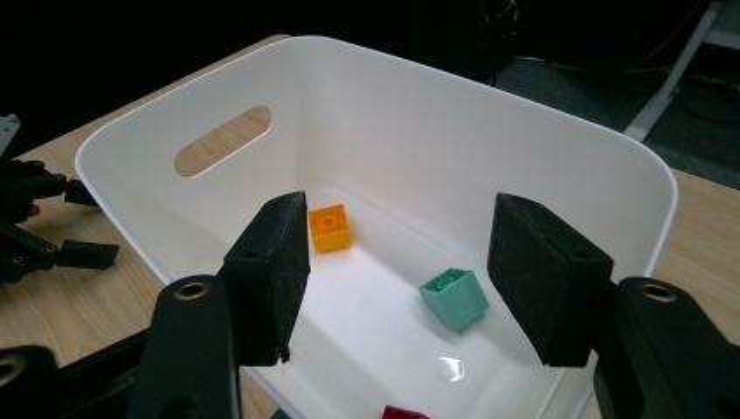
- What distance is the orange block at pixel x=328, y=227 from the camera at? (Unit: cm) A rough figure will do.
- 31 cm
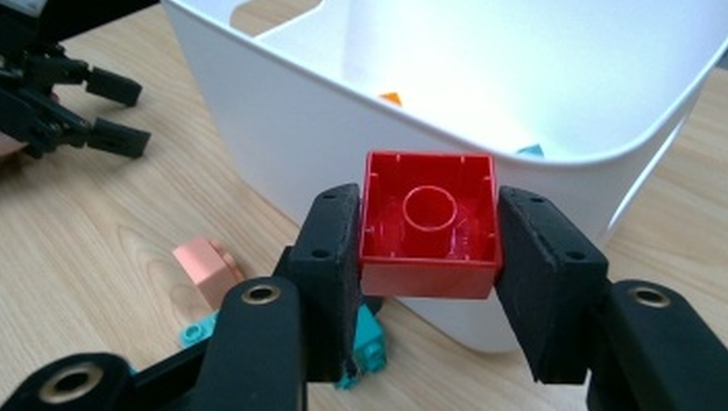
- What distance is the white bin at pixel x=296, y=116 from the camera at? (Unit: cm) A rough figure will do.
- 19 cm
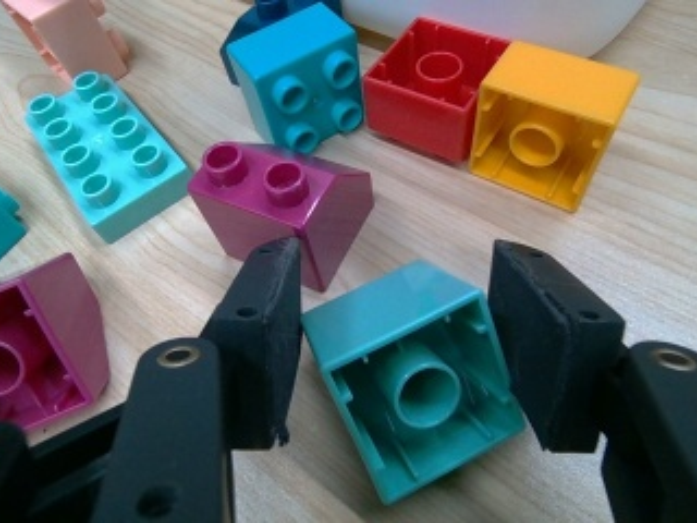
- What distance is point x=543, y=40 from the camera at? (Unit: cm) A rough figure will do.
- 13 cm
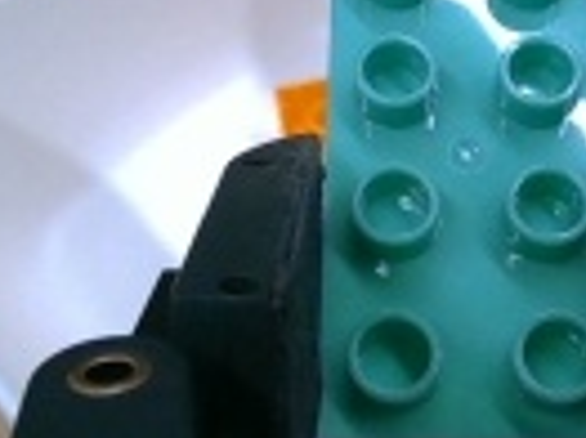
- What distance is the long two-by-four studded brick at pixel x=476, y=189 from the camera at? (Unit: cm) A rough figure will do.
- 12 cm
